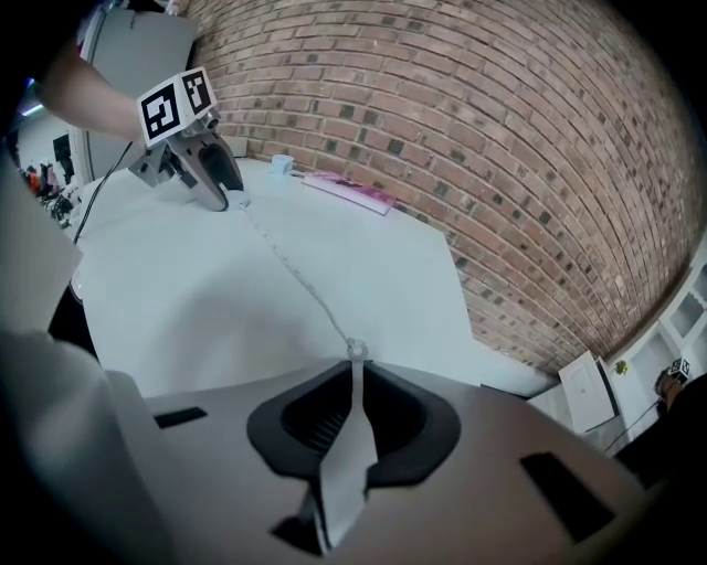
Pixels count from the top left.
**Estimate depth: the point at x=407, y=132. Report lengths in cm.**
Roughly 37.5 cm.

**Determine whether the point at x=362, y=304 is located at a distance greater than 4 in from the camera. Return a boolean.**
true

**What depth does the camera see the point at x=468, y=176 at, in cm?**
It's roughly 39.0 cm from the lens.

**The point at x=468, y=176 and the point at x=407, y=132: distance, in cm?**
I'd say 21.8 cm.

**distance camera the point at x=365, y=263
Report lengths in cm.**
It's about 21.9 cm away.

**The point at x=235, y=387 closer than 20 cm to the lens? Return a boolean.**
true

